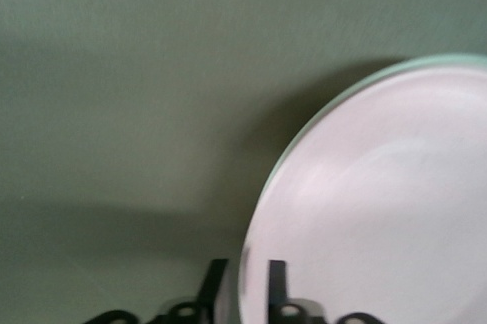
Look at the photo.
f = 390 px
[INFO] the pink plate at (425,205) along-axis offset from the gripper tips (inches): 2.1
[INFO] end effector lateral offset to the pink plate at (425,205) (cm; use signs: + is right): 9.5
